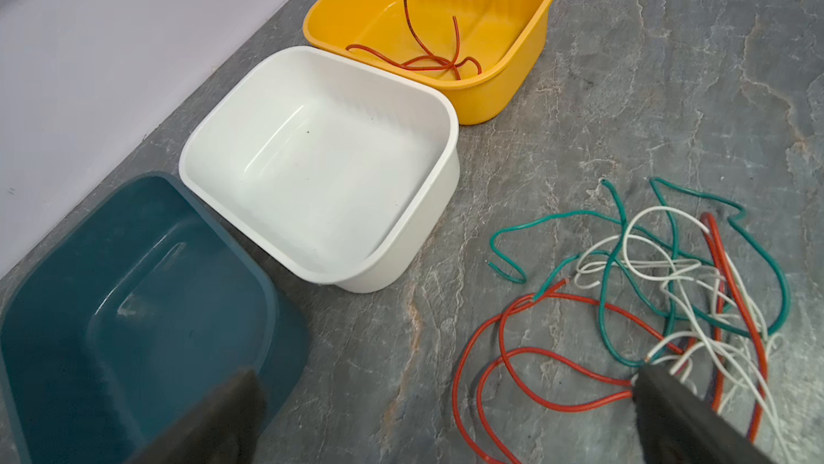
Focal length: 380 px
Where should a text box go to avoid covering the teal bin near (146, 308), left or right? Right
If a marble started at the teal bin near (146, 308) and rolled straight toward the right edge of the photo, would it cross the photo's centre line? Yes
